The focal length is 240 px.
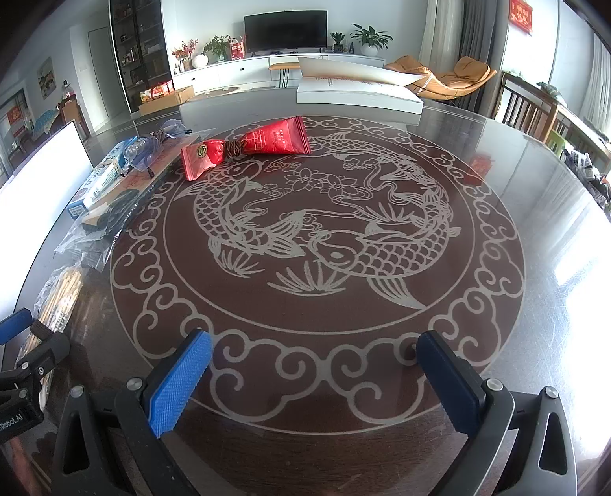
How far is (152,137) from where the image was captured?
0.691 feet

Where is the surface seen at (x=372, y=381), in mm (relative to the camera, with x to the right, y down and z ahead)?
(32, 62, 99)

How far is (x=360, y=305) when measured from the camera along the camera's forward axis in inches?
4.90

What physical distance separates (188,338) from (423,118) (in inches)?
16.22

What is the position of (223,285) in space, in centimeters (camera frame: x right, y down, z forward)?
(-4.8, 2.1, 13.5)

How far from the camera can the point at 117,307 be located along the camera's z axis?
12.4 centimetres

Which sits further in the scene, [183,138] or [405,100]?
[405,100]

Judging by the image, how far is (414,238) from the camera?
15.4cm

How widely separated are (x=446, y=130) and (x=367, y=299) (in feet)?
1.04

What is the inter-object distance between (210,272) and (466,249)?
0.572ft

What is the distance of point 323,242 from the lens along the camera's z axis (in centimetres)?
15.3

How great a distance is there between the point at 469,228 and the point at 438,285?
69 mm

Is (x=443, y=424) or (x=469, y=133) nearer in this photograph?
(x=443, y=424)

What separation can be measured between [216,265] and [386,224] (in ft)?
0.38

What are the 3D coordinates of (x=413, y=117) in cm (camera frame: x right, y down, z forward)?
(16.5, -20.5, 31.0)

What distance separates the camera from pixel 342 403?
3.65 inches

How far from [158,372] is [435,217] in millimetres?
196

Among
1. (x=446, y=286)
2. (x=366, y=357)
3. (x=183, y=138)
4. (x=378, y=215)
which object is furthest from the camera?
(x=183, y=138)

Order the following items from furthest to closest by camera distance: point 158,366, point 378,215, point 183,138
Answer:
1. point 183,138
2. point 378,215
3. point 158,366

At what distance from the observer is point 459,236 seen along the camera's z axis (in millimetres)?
154

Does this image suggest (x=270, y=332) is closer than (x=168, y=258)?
Yes

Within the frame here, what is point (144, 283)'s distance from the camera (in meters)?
0.14

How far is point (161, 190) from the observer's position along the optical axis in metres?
0.20
